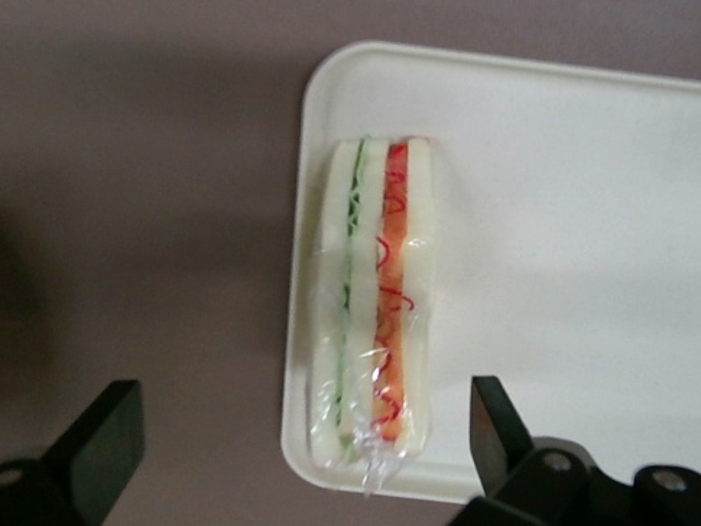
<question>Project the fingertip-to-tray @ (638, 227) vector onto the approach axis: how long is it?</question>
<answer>136 millimeters.</answer>
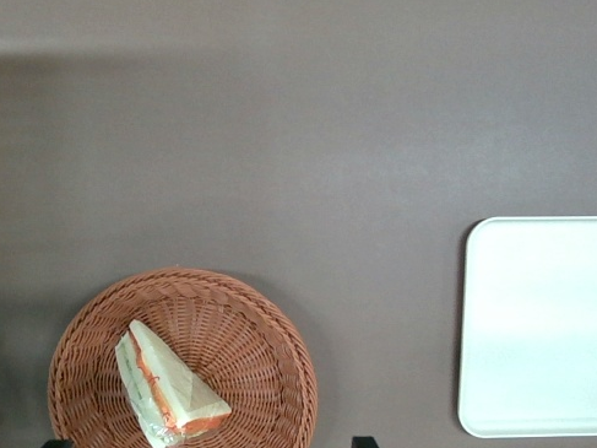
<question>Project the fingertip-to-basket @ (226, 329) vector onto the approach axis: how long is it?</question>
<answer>376 millimeters.</answer>
